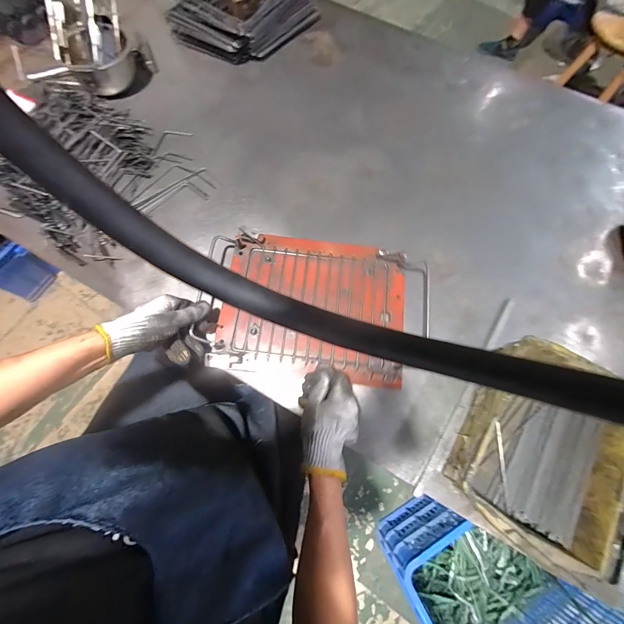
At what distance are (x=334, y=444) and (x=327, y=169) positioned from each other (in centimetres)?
49.8

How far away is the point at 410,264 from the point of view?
50.0 centimetres

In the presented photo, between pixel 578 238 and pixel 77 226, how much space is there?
0.94 metres

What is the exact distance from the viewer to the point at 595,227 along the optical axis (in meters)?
0.56

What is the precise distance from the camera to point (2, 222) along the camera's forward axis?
53.7 cm

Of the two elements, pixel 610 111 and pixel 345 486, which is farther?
pixel 345 486

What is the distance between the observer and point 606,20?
1.00 meters

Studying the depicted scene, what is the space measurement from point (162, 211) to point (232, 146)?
199 millimetres

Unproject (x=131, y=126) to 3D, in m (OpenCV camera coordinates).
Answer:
(-0.366, -0.376, 0.585)

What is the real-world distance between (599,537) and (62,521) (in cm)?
55.5

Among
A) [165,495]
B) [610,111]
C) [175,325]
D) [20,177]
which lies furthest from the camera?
[610,111]

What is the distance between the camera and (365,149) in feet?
1.93

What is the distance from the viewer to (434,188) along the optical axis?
57.0 centimetres

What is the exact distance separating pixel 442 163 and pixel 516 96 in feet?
1.14

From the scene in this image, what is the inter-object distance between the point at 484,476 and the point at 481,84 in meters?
0.85

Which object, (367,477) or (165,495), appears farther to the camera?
(367,477)

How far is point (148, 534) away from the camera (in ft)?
0.72

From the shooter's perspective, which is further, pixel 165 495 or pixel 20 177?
pixel 20 177

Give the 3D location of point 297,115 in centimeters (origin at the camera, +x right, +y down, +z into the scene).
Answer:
(-3.3, -43.2, 63.3)

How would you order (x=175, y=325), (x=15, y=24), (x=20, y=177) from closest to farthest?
(x=175, y=325), (x=20, y=177), (x=15, y=24)

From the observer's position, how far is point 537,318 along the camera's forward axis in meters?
0.50

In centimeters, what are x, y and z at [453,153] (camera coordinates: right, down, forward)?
(28.5, -31.8, 58.1)

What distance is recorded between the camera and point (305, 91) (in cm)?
61.9
